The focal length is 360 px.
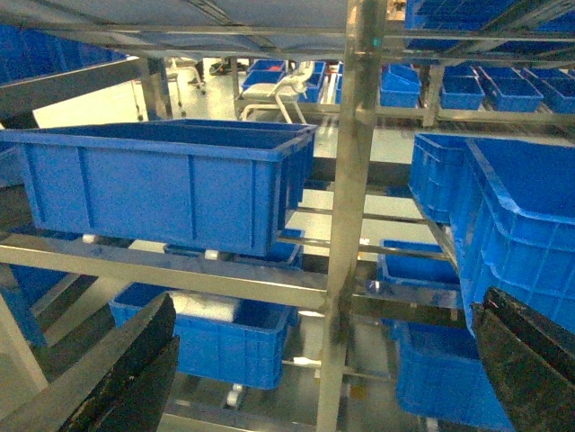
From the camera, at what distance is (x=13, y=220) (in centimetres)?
66.3

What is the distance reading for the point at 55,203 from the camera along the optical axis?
0.621 meters

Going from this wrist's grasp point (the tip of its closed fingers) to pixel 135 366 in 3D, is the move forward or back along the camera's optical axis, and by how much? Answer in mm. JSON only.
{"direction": "back", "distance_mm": 23}

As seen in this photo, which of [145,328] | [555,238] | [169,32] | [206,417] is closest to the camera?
[145,328]

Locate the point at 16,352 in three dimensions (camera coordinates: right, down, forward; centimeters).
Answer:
(-62.9, 29.2, 81.5)

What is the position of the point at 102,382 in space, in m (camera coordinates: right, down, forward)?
(-0.036, 0.030, 0.067)

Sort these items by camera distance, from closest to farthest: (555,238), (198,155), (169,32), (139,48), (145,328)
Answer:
1. (145,328)
2. (555,238)
3. (198,155)
4. (169,32)
5. (139,48)

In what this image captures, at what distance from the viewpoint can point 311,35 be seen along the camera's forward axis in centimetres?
65.4

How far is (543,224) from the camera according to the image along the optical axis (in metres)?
0.327

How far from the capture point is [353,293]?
0.517 m

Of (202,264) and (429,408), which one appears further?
(429,408)

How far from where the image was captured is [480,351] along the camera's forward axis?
10.0 centimetres

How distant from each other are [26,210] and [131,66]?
610 mm

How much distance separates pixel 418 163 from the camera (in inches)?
38.55

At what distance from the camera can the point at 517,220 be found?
13.24 inches

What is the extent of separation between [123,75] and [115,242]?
2.147ft

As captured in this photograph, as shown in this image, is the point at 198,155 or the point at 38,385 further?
the point at 38,385

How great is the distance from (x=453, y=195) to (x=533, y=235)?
0.428 m

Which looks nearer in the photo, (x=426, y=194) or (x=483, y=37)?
(x=483, y=37)

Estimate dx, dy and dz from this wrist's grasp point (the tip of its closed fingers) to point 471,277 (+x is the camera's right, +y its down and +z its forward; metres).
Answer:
(0.218, 0.047, 0.363)

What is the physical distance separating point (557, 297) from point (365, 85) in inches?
11.31

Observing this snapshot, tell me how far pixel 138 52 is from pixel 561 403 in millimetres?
1194

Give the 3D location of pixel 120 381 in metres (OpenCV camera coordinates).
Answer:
(-0.035, 0.032, 0.073)

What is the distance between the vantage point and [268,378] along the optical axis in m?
0.826

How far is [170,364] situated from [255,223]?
1.550 feet

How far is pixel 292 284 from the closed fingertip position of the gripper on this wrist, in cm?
44.0

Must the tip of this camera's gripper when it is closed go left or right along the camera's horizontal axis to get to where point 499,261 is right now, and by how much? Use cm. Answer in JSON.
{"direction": "right", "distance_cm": 20.4}
